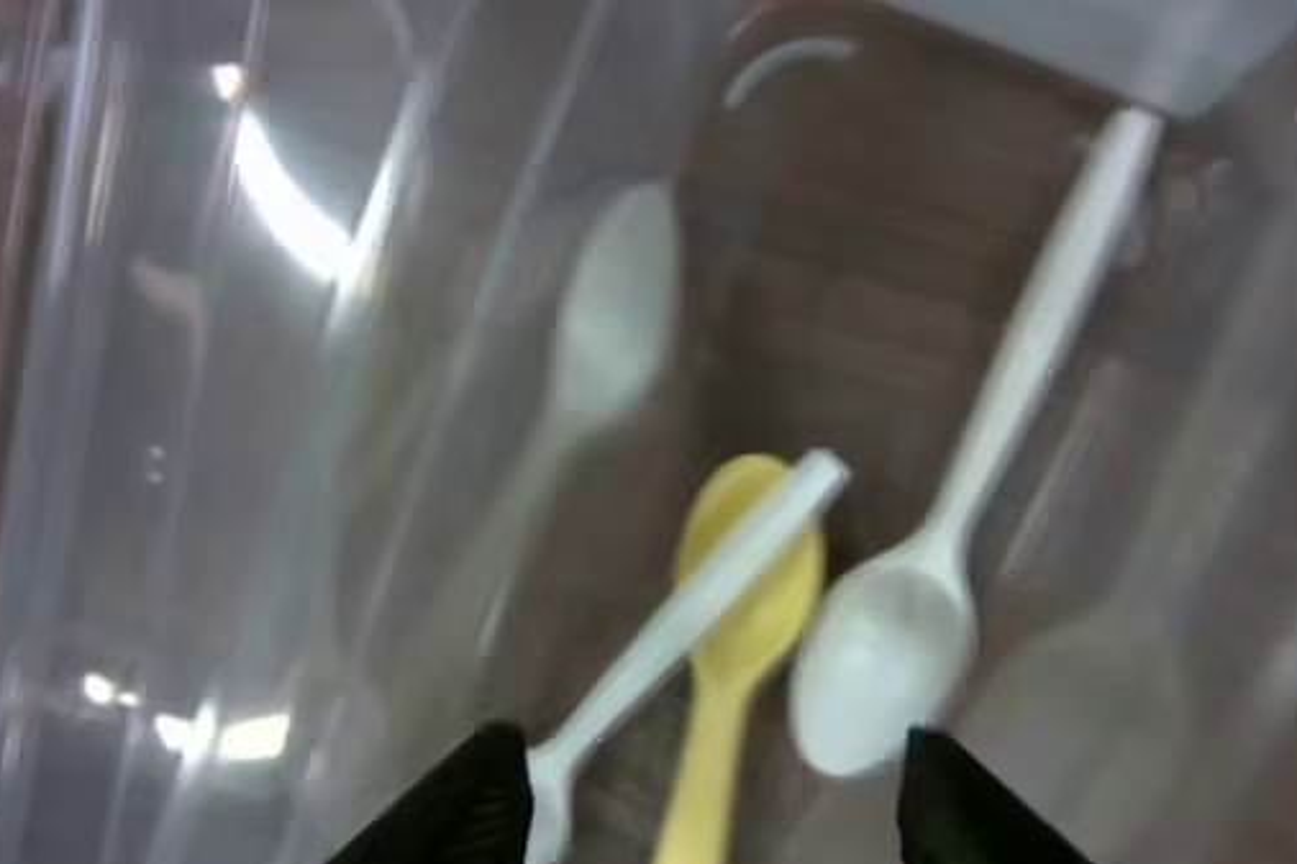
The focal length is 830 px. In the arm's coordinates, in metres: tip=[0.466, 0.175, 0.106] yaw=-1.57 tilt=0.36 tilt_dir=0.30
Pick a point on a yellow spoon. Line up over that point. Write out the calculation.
Yellow spoon: pixel (734, 616)
Where the gripper would land: (764, 571)
Error right in the image ~ -0.007 m
Error up in the image ~ -0.012 m
Image right, in the arm's axes = (cos(yaw), sin(yaw)) = (cos(-1.57), sin(-1.57)) = (0.001, -1.000)
Image up, in the arm's axes = (-sin(yaw), cos(yaw)) = (1.000, 0.001)
Move = error right * image right + error up * image up = -0.007 * (0.001, -1.000) + (-0.012) * (1.000, 0.001) = (-0.012, 0.007) m
Target = tip + move = (0.466, 0.175) + (-0.012, 0.007) = (0.454, 0.182) m
Length of the move = sqrt((-0.012)**2 + 0.007**2) = 0.014 m
Lined up to begin with (within 0.02 m)? 0.014 < 0.02, so yes
